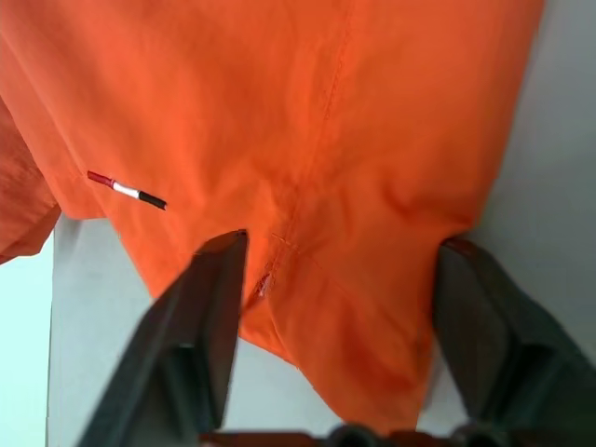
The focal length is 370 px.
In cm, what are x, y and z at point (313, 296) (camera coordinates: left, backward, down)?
(-0.5, -10.8, 2.2)

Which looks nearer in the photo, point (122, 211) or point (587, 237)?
point (587, 237)

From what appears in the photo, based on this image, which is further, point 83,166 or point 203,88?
point 83,166

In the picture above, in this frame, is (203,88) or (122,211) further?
(122,211)

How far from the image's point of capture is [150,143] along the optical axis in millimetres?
154

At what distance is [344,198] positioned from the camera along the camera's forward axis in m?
0.100

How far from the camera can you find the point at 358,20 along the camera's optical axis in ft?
0.303

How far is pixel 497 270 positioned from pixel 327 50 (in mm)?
70

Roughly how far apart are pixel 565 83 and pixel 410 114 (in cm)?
3.4

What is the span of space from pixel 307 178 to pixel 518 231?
5.6cm

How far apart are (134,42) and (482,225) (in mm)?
139

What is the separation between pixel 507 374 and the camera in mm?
67

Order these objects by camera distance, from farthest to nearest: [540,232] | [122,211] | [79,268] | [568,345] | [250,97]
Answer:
[79,268]
[122,211]
[250,97]
[540,232]
[568,345]

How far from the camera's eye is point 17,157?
234 mm

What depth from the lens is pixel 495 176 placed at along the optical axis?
0.086m

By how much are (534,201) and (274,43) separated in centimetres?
8.3

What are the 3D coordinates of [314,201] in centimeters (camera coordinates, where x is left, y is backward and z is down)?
(-0.5, -10.7, -0.6)

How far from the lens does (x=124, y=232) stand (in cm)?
17.9

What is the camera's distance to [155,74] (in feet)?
0.458

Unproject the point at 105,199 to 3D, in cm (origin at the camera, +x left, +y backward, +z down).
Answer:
(9.4, -18.1, -1.1)

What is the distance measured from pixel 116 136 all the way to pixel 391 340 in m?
0.145

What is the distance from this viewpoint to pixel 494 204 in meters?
0.087

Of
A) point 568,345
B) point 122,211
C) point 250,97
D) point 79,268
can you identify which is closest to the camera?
point 568,345
